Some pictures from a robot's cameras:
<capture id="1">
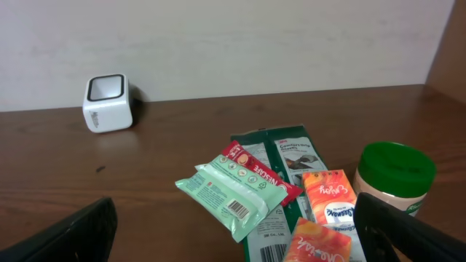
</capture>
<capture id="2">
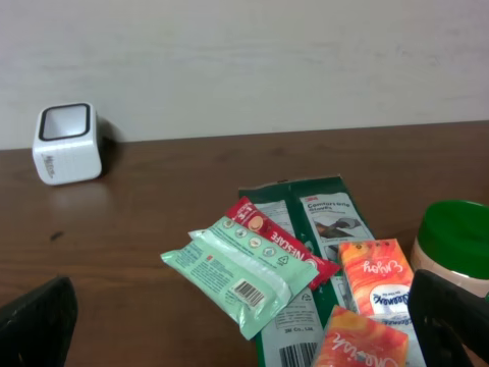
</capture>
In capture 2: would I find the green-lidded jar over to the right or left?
right
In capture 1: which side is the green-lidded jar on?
right
